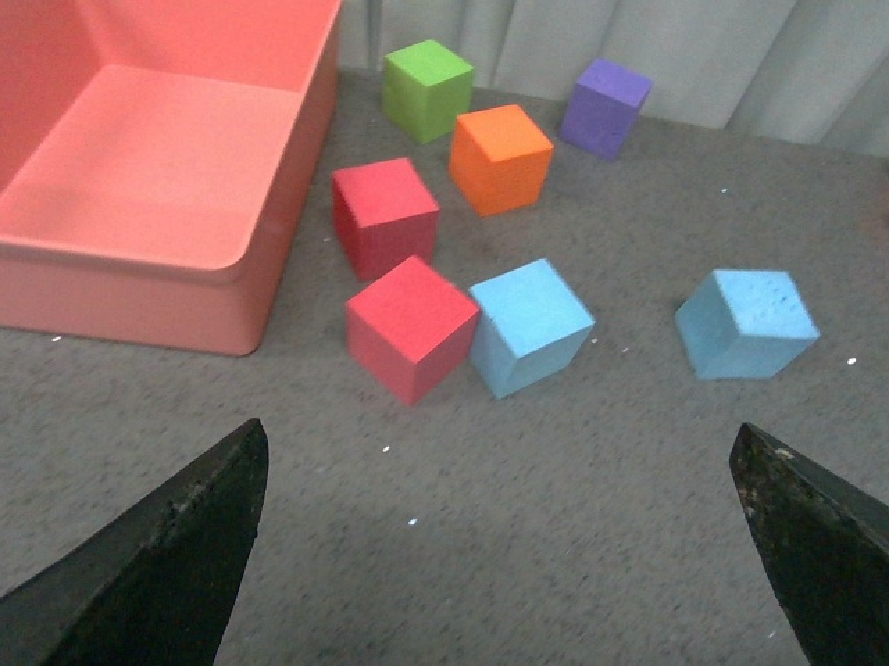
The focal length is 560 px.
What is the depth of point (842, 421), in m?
0.408
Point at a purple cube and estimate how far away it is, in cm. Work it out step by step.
Position in the image: (609, 96)
Edge pixels: (572, 93), (634, 122)
Apparent span = √((634 - 572)² + (122 - 93)²) = 68 px
Physical span ≈ 6.5 cm
Distance = focal length · physical span / apparent span = 560 · 6.5 / 68 = 53.5 cm
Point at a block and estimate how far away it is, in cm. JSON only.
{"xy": [745, 325], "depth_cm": 36.6}
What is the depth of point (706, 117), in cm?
61.0
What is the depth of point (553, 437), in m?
0.370
